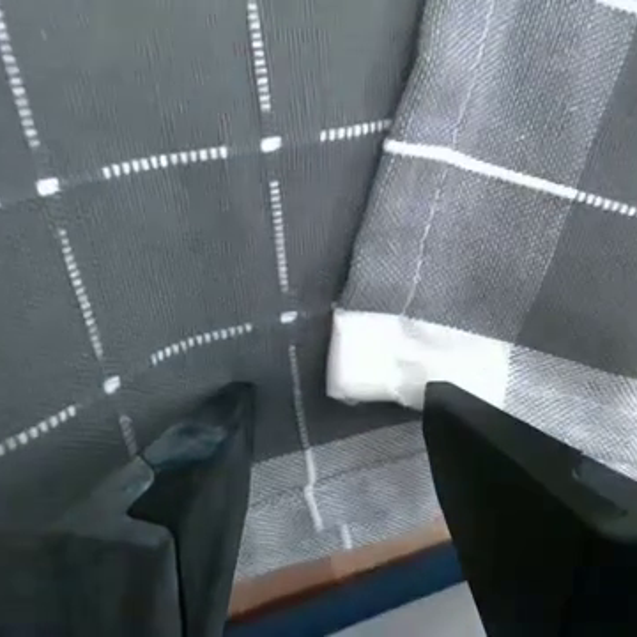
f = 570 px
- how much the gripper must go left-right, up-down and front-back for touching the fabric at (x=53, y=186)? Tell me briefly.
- Looks like 4.4 centimeters to the left, 4.5 centimeters up and 1.3 centimeters back.
